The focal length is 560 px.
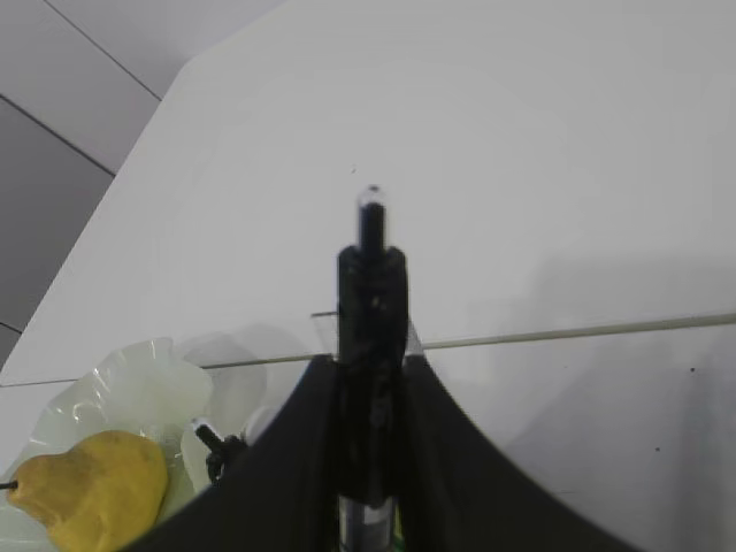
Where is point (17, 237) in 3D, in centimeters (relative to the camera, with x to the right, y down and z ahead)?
(-74.1, -3.5, 119.5)

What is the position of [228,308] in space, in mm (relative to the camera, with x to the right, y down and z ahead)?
(-117, 45, 465)

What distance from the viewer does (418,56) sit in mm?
513

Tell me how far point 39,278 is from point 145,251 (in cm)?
73.6

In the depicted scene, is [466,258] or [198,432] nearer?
[198,432]

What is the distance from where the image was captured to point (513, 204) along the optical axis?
0.338 meters

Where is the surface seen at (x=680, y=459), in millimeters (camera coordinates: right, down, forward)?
(115, 76, 211)

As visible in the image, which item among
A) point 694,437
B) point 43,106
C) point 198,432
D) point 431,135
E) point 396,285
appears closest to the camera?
point 396,285

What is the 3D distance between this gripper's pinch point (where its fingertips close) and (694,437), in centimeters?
15.8

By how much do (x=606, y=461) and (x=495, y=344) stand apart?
79mm

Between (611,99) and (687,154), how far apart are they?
0.229ft

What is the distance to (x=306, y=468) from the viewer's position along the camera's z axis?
0.251 ft

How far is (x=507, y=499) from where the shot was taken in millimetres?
69

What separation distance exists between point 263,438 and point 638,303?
21.8cm

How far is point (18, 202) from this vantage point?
1.210 m

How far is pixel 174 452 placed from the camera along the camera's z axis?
0.385 meters

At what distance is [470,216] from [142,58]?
91.8cm

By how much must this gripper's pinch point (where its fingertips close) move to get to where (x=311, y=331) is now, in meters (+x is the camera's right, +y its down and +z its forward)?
(-0.039, 0.027, 0.263)

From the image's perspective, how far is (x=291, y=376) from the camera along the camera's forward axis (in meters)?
0.369

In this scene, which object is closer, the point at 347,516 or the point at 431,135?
the point at 347,516

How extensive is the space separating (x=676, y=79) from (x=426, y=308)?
189 mm

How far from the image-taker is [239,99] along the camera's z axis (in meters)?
0.736

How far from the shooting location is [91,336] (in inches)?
23.35

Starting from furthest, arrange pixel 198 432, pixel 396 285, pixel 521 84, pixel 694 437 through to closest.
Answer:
1. pixel 521 84
2. pixel 694 437
3. pixel 198 432
4. pixel 396 285

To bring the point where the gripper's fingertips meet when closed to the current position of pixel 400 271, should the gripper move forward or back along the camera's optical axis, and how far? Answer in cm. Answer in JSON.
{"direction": "back", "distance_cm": 2.2}

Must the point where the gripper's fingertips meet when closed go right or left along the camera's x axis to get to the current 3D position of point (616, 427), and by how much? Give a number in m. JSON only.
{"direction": "right", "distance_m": 0.101}

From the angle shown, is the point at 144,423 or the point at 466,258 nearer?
the point at 466,258
